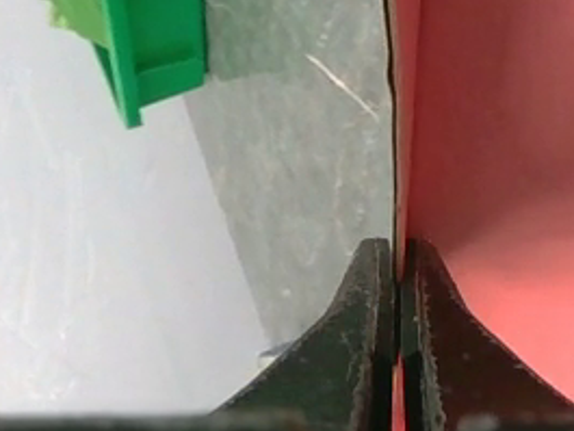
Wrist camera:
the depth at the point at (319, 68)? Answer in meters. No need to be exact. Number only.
0.37
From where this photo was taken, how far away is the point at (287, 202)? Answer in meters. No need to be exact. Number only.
0.50
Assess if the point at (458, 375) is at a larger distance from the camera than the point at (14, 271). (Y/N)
N.
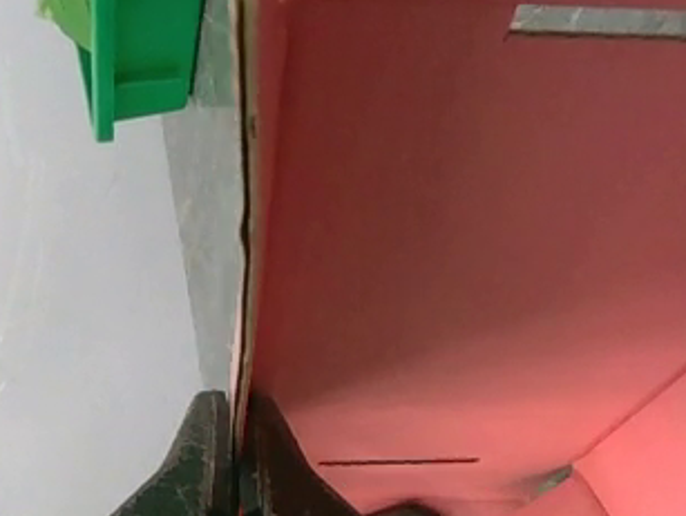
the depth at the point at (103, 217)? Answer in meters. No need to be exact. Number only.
0.71
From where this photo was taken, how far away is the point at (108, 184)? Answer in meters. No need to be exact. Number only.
0.71
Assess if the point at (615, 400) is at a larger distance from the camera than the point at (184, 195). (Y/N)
N.
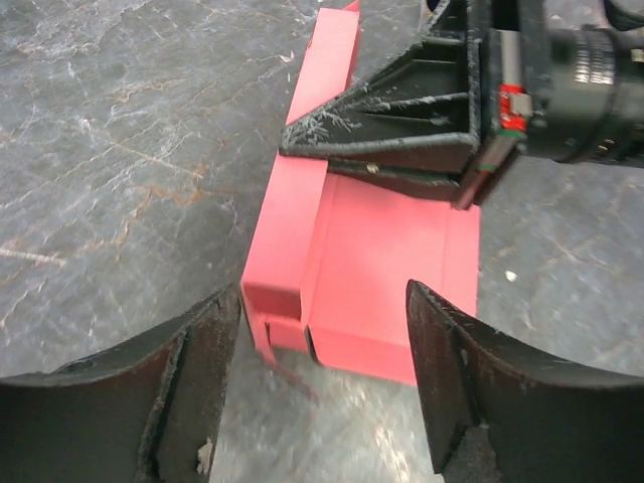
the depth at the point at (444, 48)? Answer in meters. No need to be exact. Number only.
0.18
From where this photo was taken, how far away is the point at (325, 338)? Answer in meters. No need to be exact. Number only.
0.22
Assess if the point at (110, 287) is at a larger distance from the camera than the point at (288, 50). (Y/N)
N.
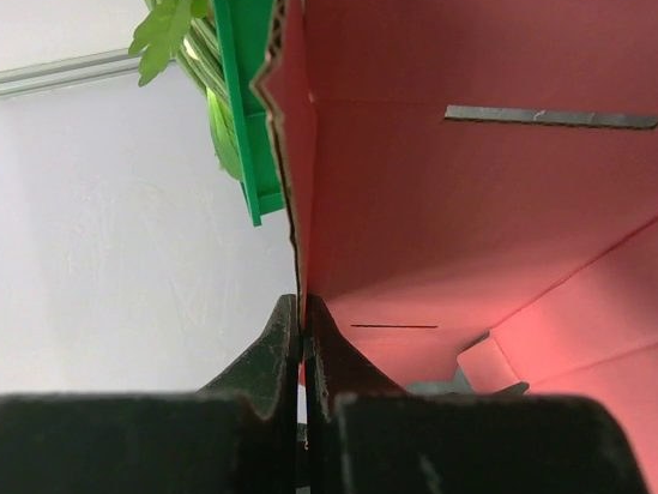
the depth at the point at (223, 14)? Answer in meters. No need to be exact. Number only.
0.34
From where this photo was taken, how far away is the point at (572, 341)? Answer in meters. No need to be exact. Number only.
0.14
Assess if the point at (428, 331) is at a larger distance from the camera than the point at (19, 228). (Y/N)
N.
